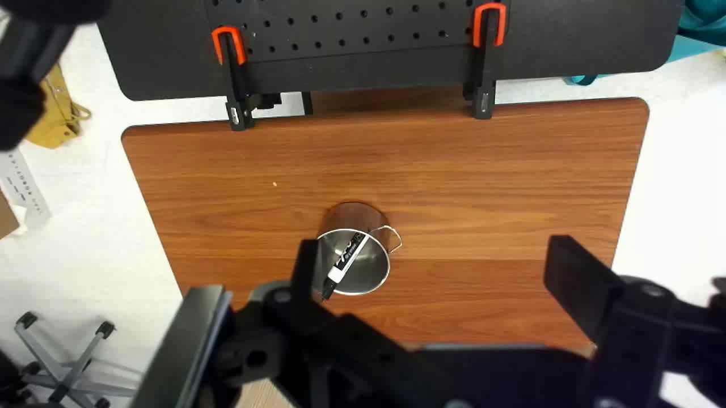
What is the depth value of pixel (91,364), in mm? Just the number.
1906

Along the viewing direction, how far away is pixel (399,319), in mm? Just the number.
605

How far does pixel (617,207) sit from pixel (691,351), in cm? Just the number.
42.4

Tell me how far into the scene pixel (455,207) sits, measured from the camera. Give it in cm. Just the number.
50.3

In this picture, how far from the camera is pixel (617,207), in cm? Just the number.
47.6

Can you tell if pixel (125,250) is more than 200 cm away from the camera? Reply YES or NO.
NO

